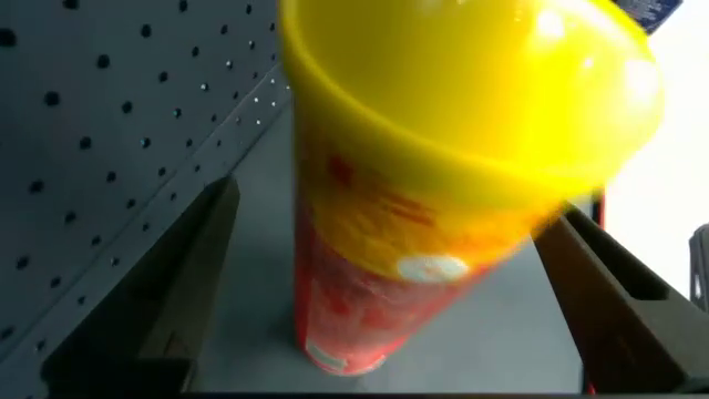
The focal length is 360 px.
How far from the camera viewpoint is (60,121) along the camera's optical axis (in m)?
0.146

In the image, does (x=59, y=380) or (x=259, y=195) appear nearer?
(x=59, y=380)

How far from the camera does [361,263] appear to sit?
0.281 ft

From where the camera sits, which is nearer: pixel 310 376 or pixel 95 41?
pixel 95 41

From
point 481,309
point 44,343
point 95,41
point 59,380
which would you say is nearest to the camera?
point 59,380

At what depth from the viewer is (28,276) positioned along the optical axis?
0.158m

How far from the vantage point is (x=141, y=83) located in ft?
0.580

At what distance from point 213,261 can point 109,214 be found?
0.124 meters

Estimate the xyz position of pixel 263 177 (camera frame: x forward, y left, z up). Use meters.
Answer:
(0.292, 0.076, 0.024)

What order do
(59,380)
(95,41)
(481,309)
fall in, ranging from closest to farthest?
(59,380)
(95,41)
(481,309)

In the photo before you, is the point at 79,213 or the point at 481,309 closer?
the point at 79,213

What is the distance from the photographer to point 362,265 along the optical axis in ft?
0.283

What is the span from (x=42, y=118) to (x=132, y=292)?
0.110m

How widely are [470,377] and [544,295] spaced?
0.274 feet

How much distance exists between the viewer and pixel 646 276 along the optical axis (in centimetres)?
8.3

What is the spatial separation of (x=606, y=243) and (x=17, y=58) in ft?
0.638

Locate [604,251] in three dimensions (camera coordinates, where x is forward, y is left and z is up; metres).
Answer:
(0.091, -0.062, -0.011)

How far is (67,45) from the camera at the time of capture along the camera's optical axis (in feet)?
0.452

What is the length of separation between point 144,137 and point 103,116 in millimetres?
29

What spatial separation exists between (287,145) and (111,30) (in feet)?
0.561

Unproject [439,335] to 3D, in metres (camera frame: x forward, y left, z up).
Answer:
(0.239, -0.054, -0.084)

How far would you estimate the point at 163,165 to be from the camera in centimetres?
21.1

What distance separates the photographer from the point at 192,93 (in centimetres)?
21.4
